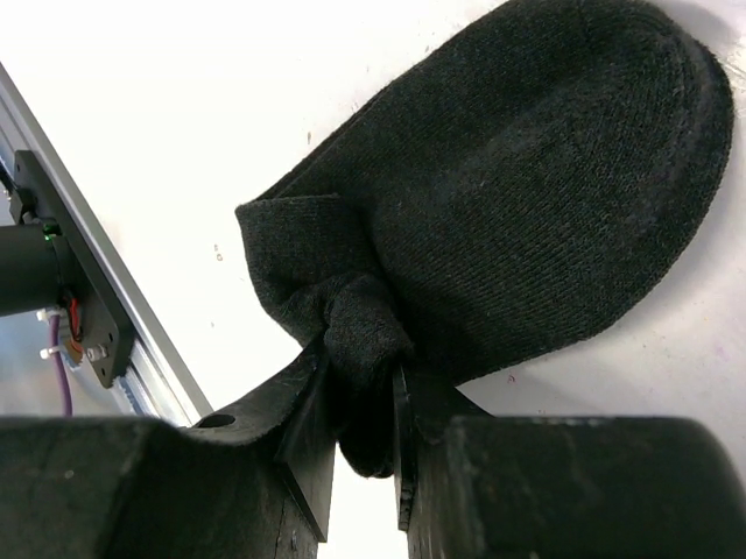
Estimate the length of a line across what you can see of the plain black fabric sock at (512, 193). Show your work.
Actual size: about 12.6 cm
Endpoints: (297, 339), (712, 58)
Size in the image = sqrt((712 - 297)^2 + (339 - 58)^2) = 501 px
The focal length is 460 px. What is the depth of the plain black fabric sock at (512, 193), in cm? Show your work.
Depth = focal length * actual size / size in the image = 460 * 12.6 / 501 = 11.6 cm
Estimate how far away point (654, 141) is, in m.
0.09
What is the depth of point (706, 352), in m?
0.10
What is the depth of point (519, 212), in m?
0.11
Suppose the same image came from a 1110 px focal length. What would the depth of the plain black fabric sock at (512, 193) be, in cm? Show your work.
Depth = focal length * actual size / size in the image = 1110 * 12.6 / 501 = 27.9 cm
